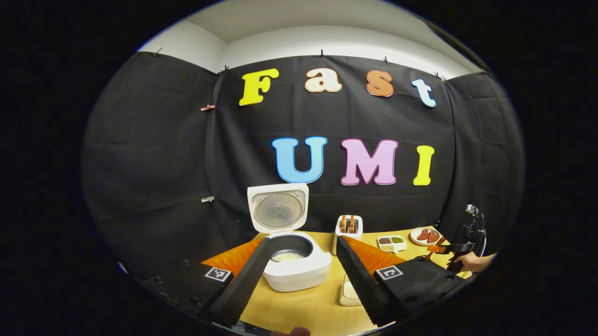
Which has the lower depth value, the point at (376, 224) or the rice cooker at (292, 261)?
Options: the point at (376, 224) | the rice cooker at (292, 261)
the rice cooker at (292, 261)
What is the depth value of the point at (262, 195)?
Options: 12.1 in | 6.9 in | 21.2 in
21.2 in
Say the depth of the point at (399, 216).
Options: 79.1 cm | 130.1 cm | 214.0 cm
79.1 cm
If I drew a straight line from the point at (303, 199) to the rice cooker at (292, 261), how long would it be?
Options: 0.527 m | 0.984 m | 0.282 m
0.282 m
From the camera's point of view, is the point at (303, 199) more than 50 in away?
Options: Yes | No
No
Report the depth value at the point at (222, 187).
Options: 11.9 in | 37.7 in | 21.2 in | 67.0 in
37.7 in
